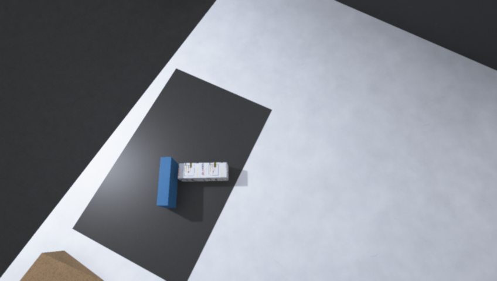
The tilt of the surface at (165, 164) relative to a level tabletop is 0°.
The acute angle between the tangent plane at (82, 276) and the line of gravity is 61°.
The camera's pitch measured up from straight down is 18°.
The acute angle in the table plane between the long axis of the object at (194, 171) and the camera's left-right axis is 1°.
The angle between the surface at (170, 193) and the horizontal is 88°.
